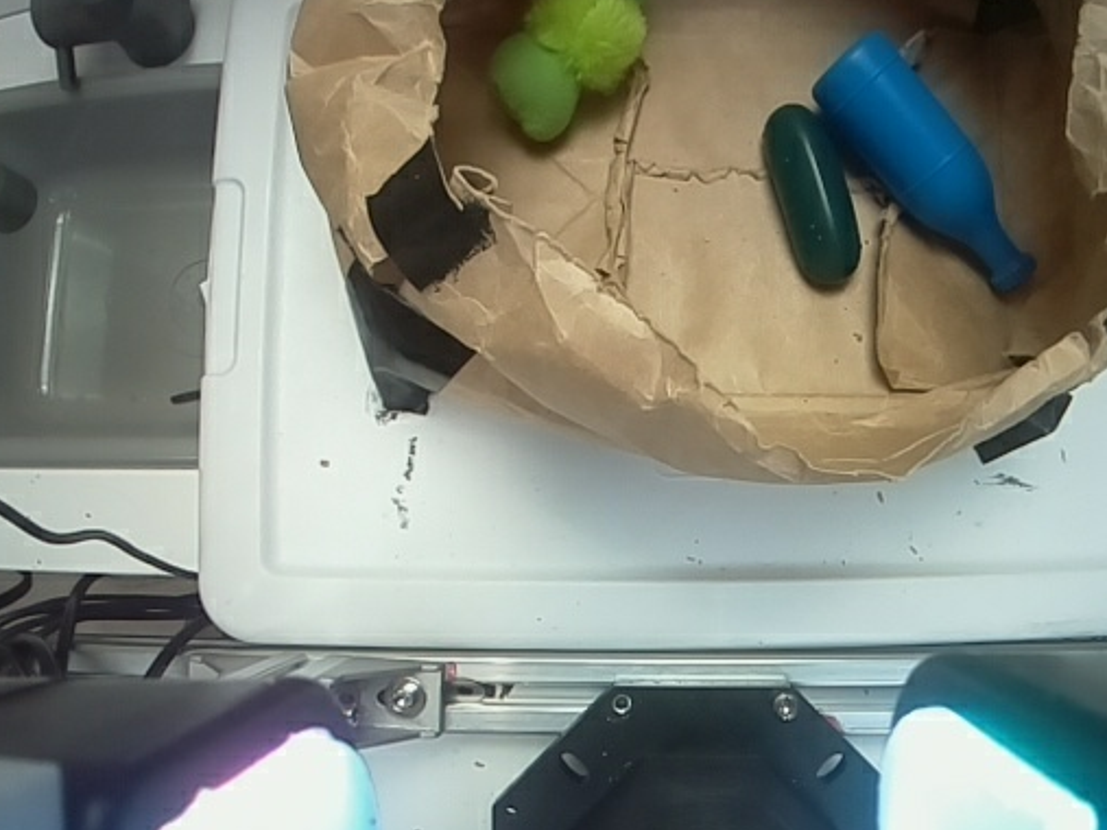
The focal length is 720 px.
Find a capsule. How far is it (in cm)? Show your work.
Position in the image: (813, 197)
Endpoints: (785, 105), (841, 286)
Size in the image = √((841 − 785)² + (286 − 105)²) = 189 px
Real size ≈ 7.5 cm
Depth = focal length × real size / size in the image = 720 × 7.5 / 189 = 28.6 cm
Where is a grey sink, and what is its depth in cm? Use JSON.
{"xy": [70, 285], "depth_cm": 37.8}
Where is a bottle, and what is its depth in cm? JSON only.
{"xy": [922, 153], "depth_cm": 25.9}
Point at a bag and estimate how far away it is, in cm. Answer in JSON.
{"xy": [660, 396], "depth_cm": 16.4}
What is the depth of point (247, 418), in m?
0.290
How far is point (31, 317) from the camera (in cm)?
37.5
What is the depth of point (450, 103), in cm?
29.3
